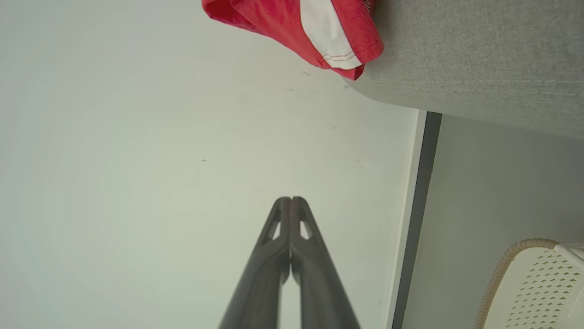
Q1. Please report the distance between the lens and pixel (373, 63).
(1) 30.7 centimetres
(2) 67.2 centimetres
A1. (1)

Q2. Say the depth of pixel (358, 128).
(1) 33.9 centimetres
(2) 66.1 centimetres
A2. (2)

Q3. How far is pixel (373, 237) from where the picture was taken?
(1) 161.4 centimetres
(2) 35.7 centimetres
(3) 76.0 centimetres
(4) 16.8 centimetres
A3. (3)

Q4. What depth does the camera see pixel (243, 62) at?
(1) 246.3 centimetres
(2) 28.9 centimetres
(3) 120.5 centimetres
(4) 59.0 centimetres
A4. (4)

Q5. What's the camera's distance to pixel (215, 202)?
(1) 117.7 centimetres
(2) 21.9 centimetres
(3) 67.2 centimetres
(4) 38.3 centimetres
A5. (3)

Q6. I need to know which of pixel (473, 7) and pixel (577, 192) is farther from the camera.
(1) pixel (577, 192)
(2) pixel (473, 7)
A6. (1)

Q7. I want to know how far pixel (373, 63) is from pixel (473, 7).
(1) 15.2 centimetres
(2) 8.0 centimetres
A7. (1)

